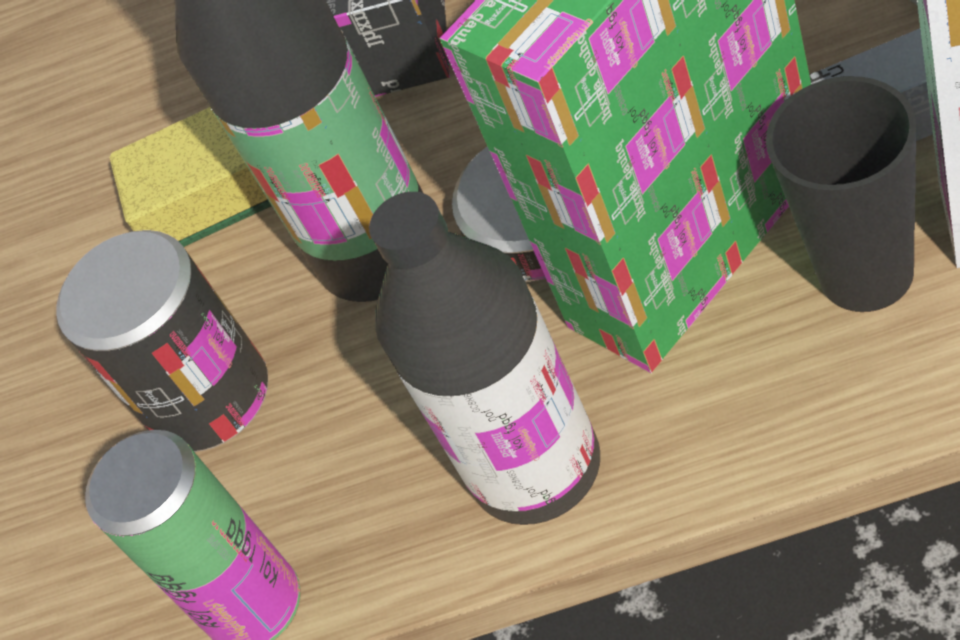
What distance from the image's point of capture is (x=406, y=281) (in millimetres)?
696

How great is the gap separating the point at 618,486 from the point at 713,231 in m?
0.136

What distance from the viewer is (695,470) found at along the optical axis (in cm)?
81.2

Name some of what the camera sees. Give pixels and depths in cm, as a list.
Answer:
- can (192, 538): 74.2 cm
- sponge (186, 180): 97.4 cm

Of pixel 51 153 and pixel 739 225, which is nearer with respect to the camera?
pixel 739 225

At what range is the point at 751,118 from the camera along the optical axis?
2.682ft

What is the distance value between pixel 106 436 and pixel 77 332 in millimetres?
118

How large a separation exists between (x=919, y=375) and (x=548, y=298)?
0.202m

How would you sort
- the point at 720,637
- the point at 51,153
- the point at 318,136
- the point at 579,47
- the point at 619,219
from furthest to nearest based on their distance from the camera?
the point at 720,637 → the point at 51,153 → the point at 318,136 → the point at 619,219 → the point at 579,47

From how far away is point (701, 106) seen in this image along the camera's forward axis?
2.555 feet

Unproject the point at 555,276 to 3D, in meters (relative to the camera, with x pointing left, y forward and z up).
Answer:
(-0.038, 0.836, 0.022)

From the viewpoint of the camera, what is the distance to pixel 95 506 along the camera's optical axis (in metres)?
0.735

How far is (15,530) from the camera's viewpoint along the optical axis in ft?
3.001

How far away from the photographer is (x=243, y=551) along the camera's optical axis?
776mm

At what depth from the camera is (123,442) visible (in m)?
0.751

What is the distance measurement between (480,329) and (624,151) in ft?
0.361

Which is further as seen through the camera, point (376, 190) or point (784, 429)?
point (376, 190)

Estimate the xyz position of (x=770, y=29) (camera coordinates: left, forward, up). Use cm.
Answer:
(-13.8, 79.5, 13.8)
